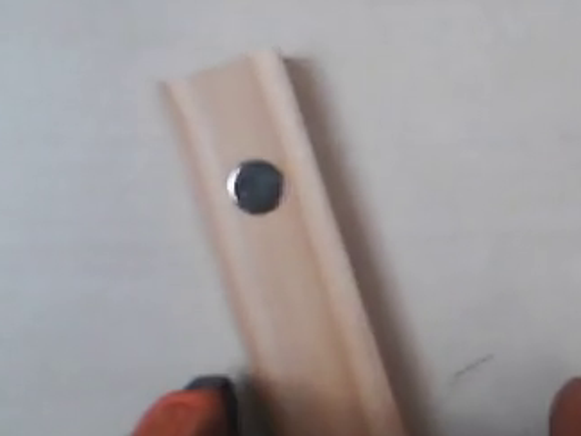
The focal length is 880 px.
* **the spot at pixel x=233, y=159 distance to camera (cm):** 12.8
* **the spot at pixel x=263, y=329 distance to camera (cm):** 12.8
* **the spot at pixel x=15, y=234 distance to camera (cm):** 13.3
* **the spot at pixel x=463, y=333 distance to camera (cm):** 12.9
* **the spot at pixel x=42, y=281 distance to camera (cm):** 13.3
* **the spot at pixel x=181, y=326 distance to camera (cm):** 13.2
